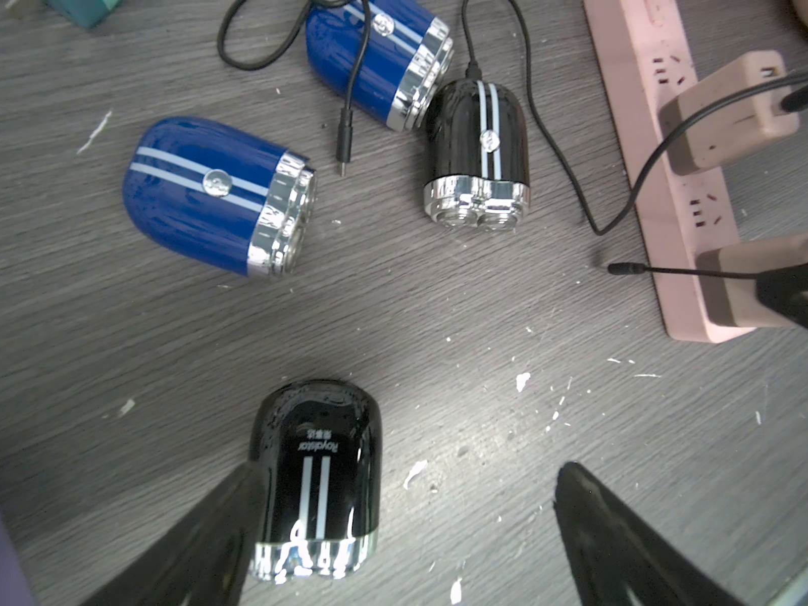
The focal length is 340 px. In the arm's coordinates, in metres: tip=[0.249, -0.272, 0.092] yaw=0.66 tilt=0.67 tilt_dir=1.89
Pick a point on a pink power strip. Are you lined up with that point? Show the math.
Pink power strip: pixel (685, 211)
Where the gripper would land if lowered vertically: (373, 438)
Offset right in the image ≈ 0.186 m
Offset up in the image ≈ 0.110 m
Image right, in the arm's axes = (cos(yaw), sin(yaw)) = (cos(0.66), sin(0.66)) = (0.790, 0.613)
Image up, in the arm's axes = (-sin(yaw), cos(yaw)) = (-0.613, 0.790)
Move = offset right · image right + offset up · image up = 0.186 · (0.790, 0.613) + 0.110 · (-0.613, 0.790) = (0.080, 0.201) m
New position = tip + move = (0.249, -0.272) + (0.080, 0.201) = (0.329, -0.071) m
Distance to move = √(0.080² + 0.201²) = 0.216 m
Lined up (within 0.02 m)? 0.216 ≥ 0.02, so no
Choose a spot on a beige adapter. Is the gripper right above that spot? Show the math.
Beige adapter: pixel (752, 122)
Where the gripper would land if lowered vertically: (373, 438)
Offset right in the image ≈ 0.175 m
Offset up in the image ≈ 0.135 m
Image right, in the arm's axes = (cos(yaw), sin(yaw)) = (cos(0.66), sin(0.66)) = (0.790, 0.613)
Image up, in the arm's axes = (-sin(yaw), cos(yaw)) = (-0.613, 0.790)
Move = offset right · image right + offset up · image up = 0.175 · (0.790, 0.613) + 0.135 · (-0.613, 0.790) = (0.055, 0.214) m
New position = tip + move = (0.249, -0.272) + (0.055, 0.214) = (0.304, -0.058) m
Distance to move = √(0.055² + 0.214²) = 0.221 m
Lined up (within 0.02 m)? 0.221 ≥ 0.02, so no
